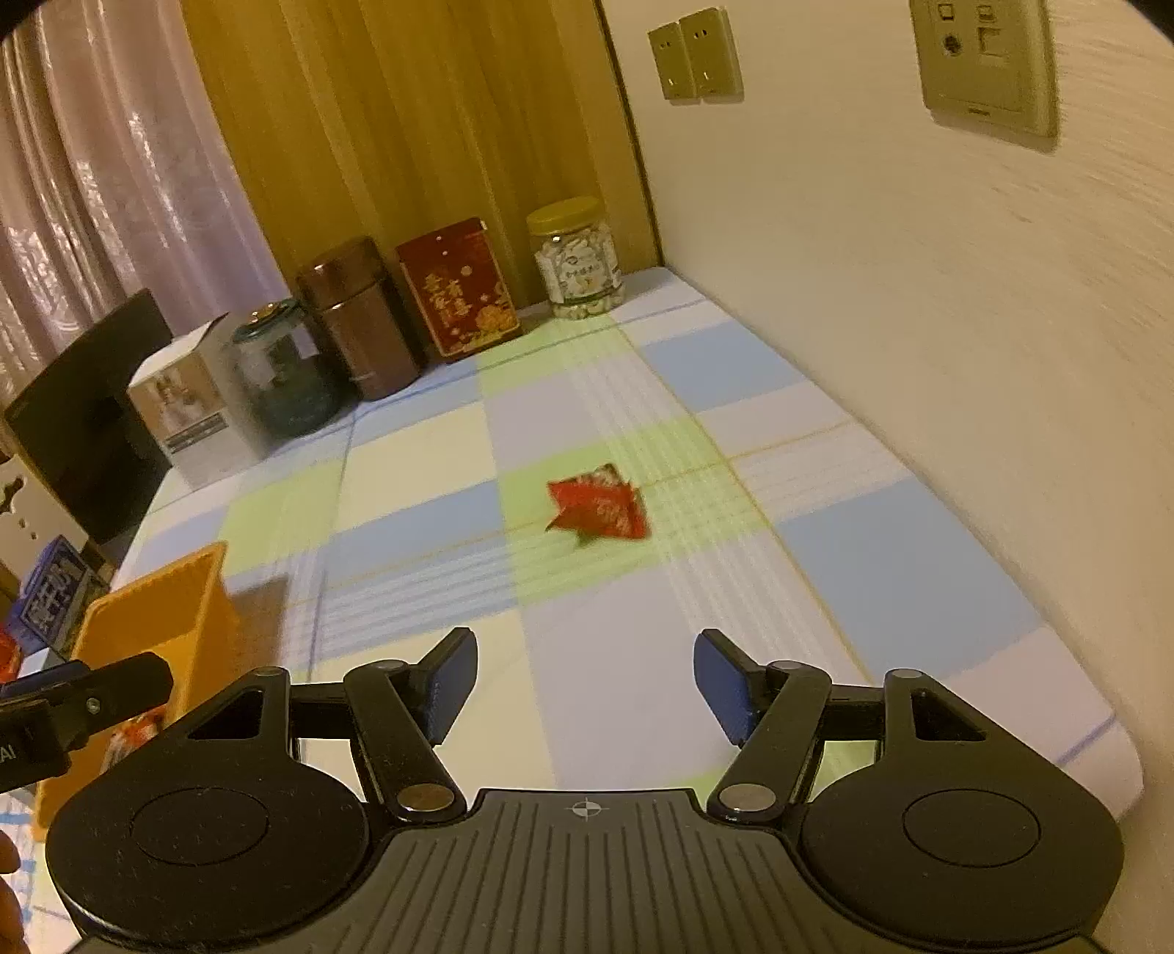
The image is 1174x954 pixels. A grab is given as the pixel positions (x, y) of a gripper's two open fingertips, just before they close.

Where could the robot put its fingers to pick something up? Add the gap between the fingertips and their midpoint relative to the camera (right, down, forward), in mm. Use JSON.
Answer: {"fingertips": [[547, 536], [644, 498]], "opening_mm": 75, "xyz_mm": [11, 8, 393]}

